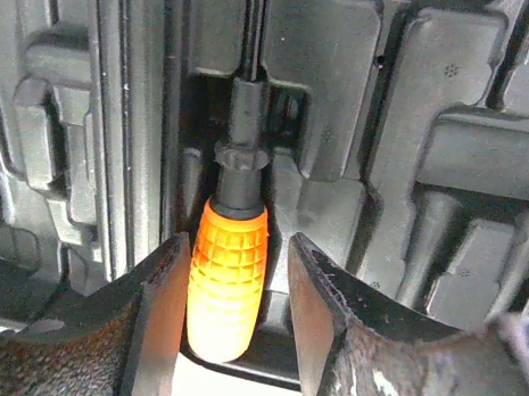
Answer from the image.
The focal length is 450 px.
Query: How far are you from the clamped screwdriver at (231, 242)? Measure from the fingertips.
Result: 0.8 centimetres.
